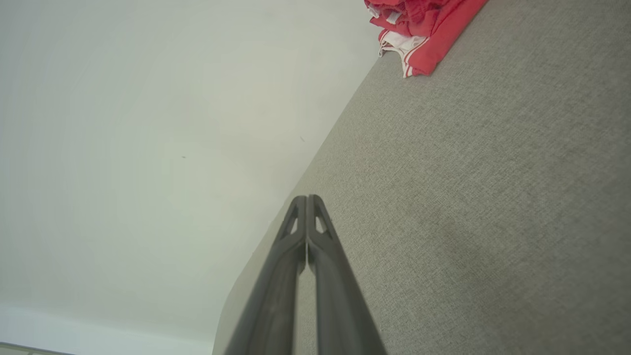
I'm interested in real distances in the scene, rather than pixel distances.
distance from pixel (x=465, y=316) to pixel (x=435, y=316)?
2.0 centimetres.
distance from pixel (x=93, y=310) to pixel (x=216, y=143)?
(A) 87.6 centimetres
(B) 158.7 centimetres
A
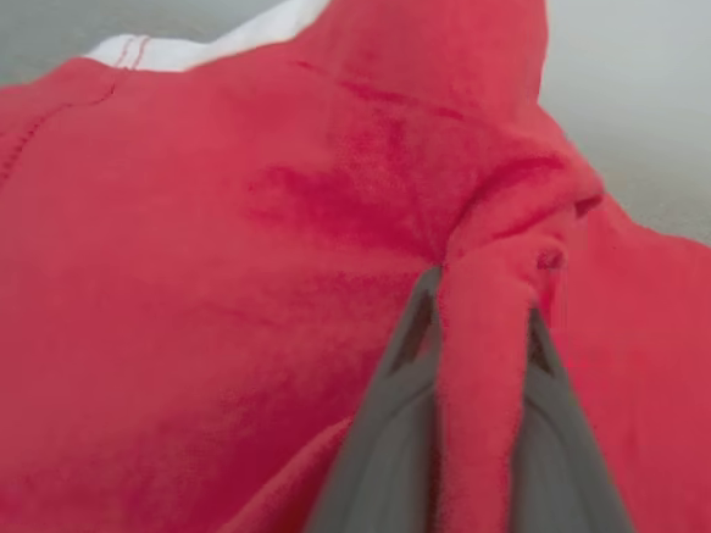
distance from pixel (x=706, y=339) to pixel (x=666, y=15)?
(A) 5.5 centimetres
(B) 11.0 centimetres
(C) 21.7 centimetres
C
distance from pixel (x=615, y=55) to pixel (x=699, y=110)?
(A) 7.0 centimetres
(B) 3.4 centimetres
A
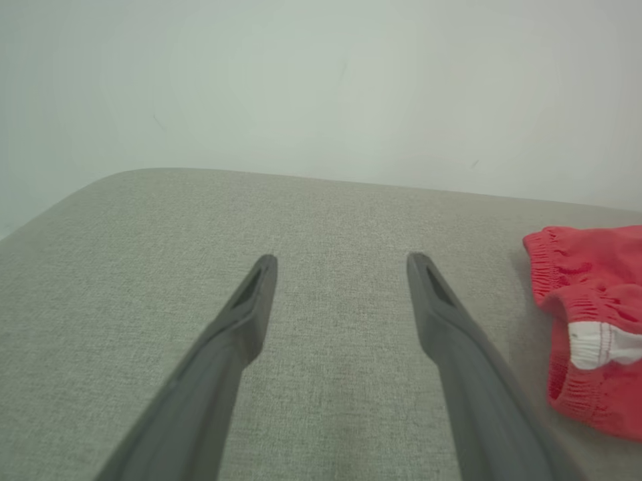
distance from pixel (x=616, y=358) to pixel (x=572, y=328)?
2.6 centimetres.
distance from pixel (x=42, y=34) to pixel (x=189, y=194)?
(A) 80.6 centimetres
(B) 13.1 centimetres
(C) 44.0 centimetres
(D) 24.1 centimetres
C
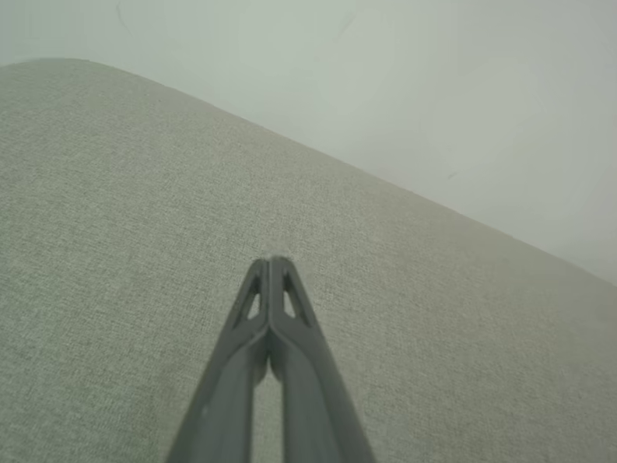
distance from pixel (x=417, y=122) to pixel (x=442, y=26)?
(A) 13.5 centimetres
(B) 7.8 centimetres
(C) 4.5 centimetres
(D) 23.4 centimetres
A
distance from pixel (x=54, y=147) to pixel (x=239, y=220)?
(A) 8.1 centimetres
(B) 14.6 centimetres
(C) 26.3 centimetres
B
